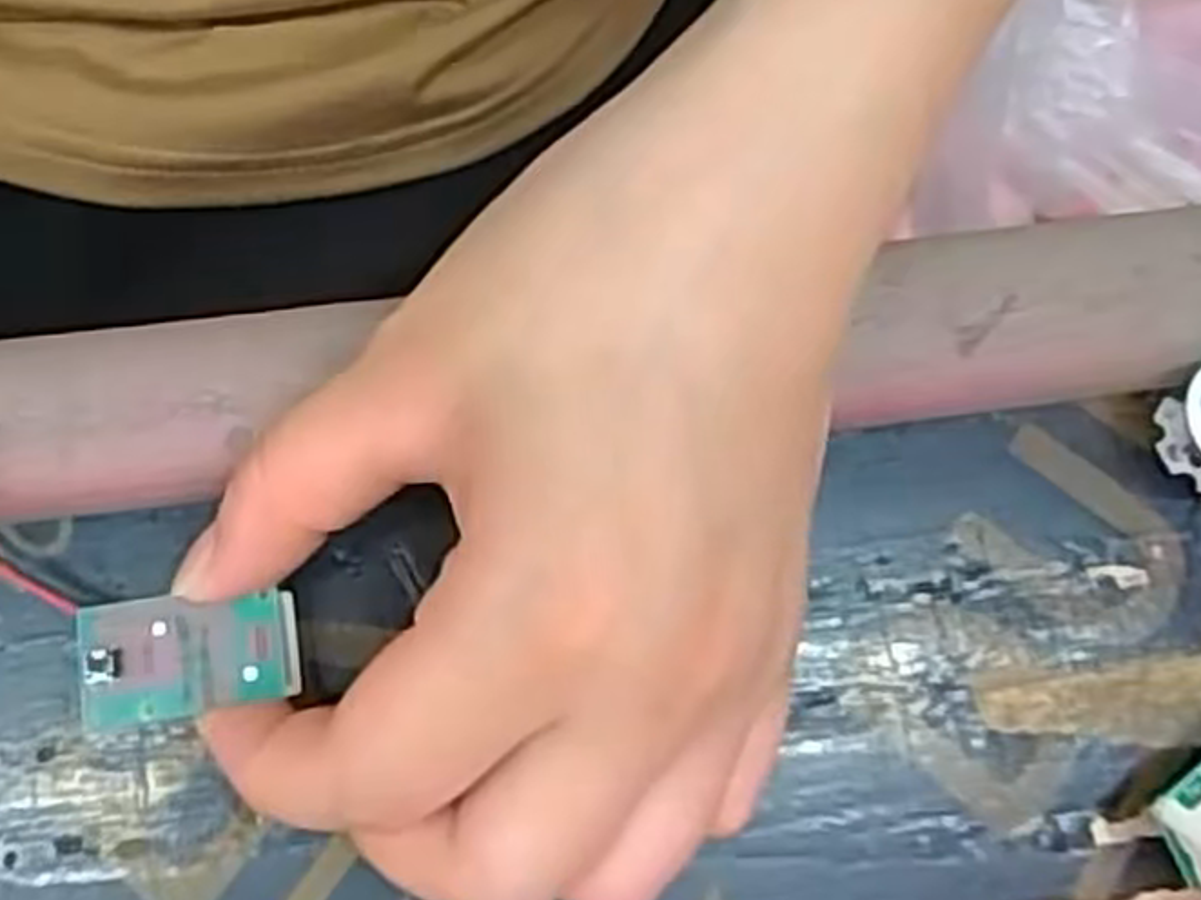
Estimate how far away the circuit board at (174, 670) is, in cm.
20.7
